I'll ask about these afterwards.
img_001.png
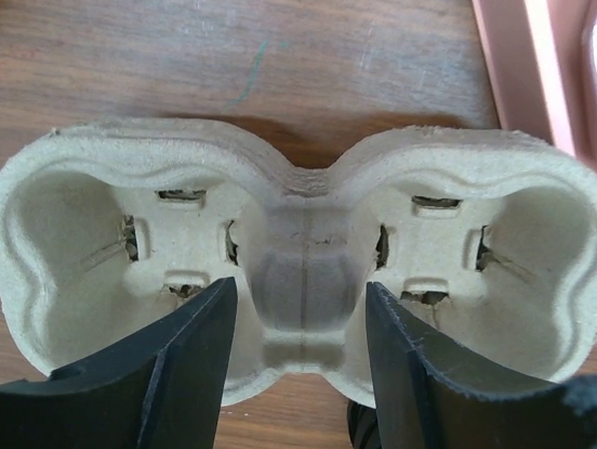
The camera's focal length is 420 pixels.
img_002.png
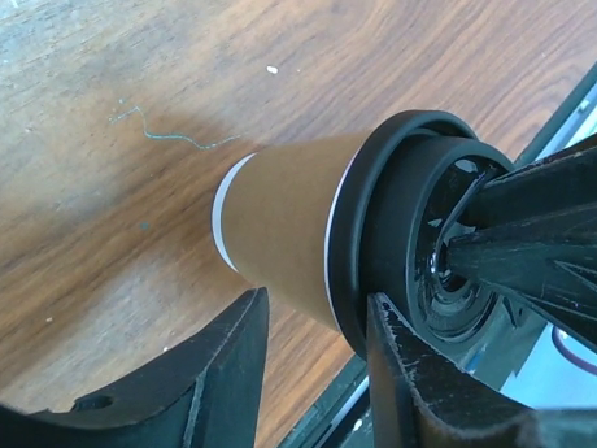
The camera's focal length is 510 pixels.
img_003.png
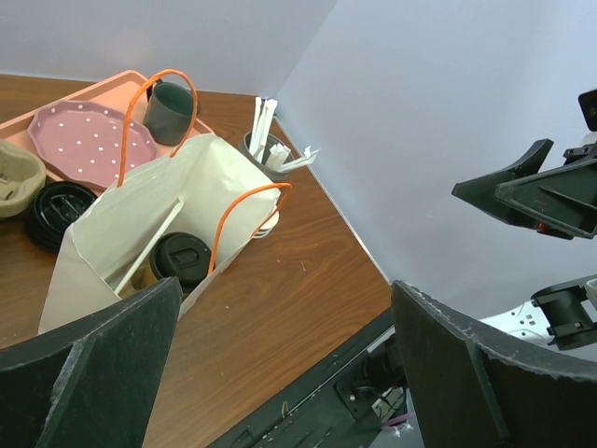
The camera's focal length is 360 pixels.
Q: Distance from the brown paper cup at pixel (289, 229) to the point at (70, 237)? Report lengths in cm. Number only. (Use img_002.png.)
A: 8.2
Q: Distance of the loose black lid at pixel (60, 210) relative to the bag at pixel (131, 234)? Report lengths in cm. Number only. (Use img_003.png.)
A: 13.5
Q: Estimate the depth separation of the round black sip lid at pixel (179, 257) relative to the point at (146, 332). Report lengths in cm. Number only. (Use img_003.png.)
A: 36.5
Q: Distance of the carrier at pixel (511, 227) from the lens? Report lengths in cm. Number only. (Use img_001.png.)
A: 16.3
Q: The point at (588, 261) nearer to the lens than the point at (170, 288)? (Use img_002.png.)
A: yes
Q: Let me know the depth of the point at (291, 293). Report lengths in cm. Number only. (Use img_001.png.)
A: 14.1
